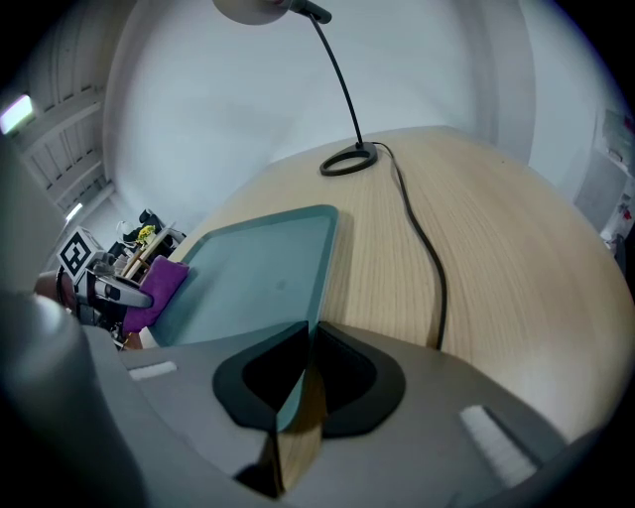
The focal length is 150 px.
depth of point (272,295)
14.5 centimeters.

Would you say point (232,293) sits under 10 centimeters away from the camera? Reply YES or NO.
NO.

Which of these two is further from the camera: point (367,216), point (430,255)?
Point (367,216).

Between point (430,255) and point (272,295), what's the distance?
15.4 centimeters.

Of point (364,235) and point (317,129), which lies nearer to the camera?
Point (364,235).

I'd like to know the distance between point (364,235) and point (317,129).
77.7 centimeters.

For this image, determine the depth of point (219,226).
36.7 centimeters.

How far apart are point (232,293) and point (219,226) in real space, point to point?
29.3 centimeters.

